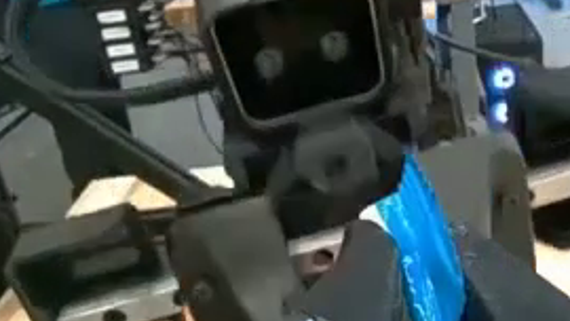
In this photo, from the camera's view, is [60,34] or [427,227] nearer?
[427,227]

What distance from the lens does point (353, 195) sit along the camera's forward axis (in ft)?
0.63

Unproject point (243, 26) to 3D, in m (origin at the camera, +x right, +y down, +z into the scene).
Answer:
(-0.010, -0.035, 0.179)

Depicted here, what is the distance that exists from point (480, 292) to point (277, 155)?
0.401ft

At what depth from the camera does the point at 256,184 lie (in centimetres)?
20.0

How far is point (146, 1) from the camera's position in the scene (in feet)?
5.60

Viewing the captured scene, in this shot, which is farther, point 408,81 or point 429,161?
point 408,81

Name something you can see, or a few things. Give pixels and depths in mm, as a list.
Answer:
- blue-white candy (423, 250): 94 mm

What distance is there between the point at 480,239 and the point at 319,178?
98 millimetres

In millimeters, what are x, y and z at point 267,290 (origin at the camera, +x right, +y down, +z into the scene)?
(-4, 31, 166)

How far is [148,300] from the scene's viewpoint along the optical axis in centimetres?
19.7

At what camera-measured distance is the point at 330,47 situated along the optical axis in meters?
0.18

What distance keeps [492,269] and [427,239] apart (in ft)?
0.04

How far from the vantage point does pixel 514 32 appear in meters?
2.01

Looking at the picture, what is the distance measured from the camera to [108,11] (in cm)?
173.5

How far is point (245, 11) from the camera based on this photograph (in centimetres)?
17.6

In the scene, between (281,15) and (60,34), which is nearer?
(281,15)

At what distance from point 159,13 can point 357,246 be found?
1.69 m
